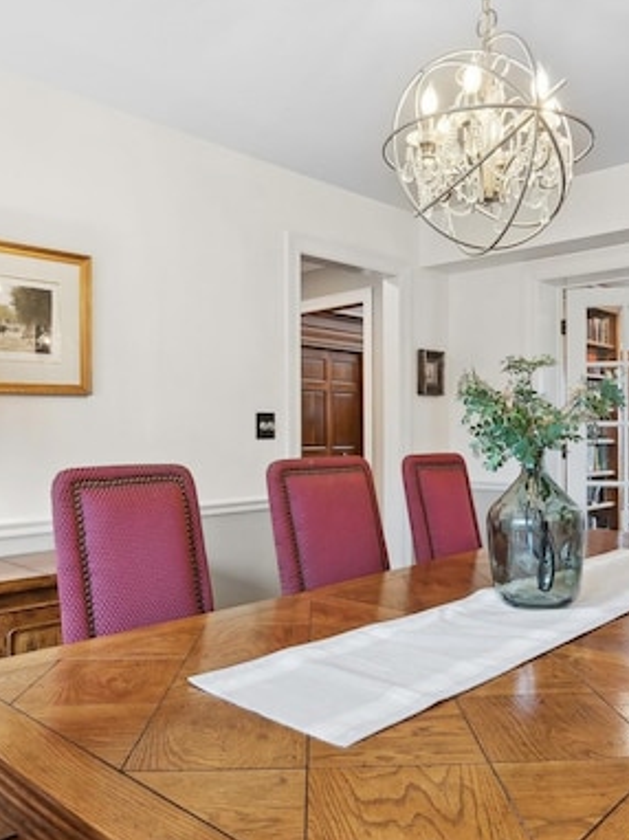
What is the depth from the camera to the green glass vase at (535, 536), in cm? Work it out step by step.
Edges: (537, 464), (537, 608)
Actual size across the view: about 30.8 cm
Size in the image = 608 - 464 = 144 px
Focal length: about 720 px
Depth = focal length * actual size / size in the image = 720 * 30.8 / 144 = 154.0 cm
